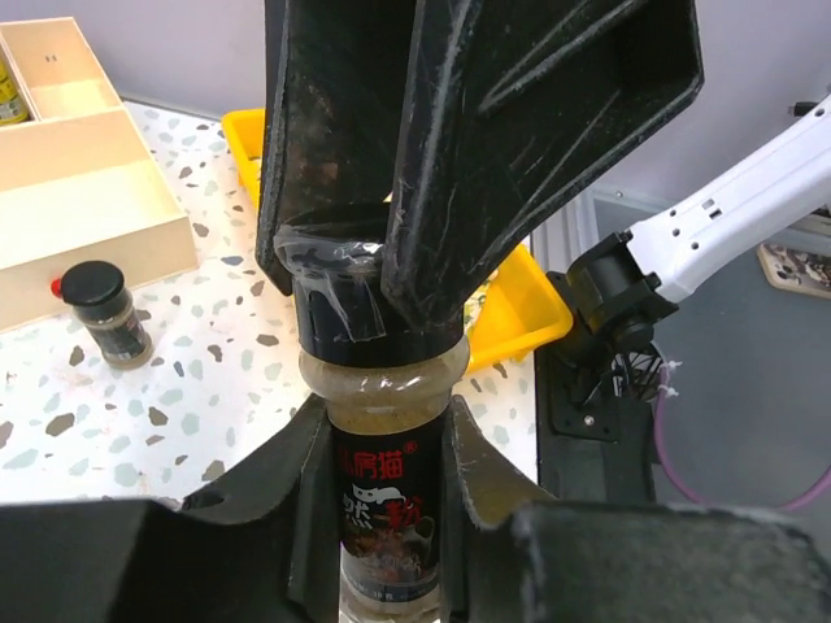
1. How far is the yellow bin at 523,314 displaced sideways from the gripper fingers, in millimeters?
118 millimeters to the right, roughly.
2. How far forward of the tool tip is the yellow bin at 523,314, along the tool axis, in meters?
Roughly 0.282 meters ahead of the tips.
